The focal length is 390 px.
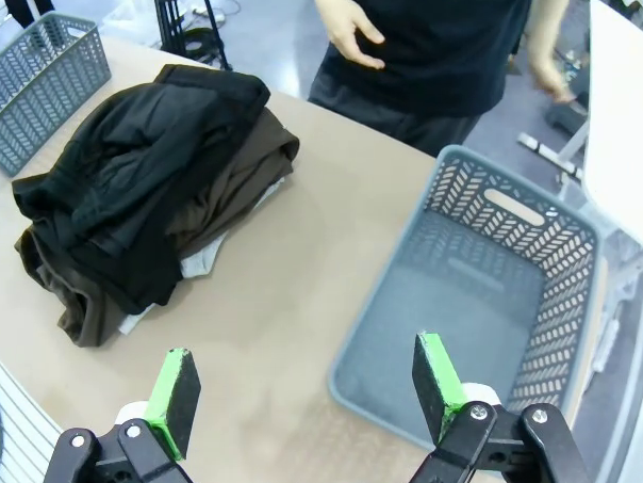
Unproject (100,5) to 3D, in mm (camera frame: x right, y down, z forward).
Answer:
(-1716, -1851, 2267)

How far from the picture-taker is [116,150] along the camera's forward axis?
39.1 centimetres

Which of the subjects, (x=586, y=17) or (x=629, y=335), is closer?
(x=629, y=335)

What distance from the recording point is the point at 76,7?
228.5cm

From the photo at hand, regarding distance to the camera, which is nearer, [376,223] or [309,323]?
[309,323]

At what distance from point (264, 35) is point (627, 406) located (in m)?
2.679

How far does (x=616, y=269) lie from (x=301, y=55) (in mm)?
1944

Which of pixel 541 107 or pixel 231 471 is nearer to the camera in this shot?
pixel 231 471

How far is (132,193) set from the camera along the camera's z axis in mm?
351

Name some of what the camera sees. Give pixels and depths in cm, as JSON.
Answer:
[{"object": "light grey T-shirt", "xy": [200, 259], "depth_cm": 44.7}]

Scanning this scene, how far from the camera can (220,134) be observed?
41.4 centimetres

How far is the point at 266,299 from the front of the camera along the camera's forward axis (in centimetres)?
45.4

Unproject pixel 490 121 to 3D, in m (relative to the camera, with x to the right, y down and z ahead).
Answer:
(0.877, -0.631, 1.825)

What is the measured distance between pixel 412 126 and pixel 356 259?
1.287 feet

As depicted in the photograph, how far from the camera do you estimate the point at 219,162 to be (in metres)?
0.412

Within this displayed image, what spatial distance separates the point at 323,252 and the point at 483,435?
1.334 feet

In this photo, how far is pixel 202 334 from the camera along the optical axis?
0.431 m

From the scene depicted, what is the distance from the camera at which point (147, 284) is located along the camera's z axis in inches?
15.02
